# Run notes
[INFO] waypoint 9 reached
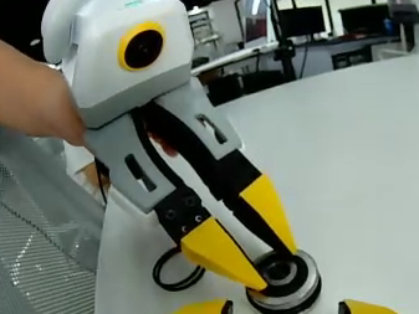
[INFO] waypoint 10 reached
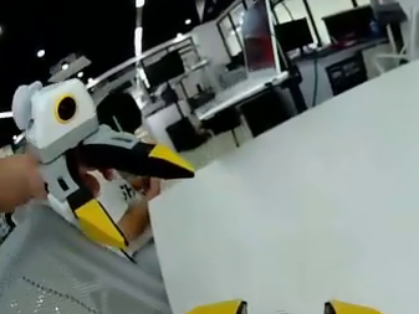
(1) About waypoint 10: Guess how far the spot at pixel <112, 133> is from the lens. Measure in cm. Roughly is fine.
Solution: 27
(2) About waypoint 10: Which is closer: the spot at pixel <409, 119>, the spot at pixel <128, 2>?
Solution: spot at pixel <409, 119>
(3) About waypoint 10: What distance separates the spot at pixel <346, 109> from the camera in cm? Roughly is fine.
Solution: 56
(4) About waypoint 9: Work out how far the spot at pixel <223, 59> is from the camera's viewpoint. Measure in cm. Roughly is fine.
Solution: 65
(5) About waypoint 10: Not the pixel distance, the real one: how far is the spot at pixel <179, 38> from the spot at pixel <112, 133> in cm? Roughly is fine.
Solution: 491
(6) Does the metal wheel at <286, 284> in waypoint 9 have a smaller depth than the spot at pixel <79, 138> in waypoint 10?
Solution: yes
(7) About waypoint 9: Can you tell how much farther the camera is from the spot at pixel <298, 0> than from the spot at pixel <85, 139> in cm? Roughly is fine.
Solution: 361
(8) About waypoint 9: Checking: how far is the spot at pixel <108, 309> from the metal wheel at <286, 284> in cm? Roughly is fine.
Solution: 14
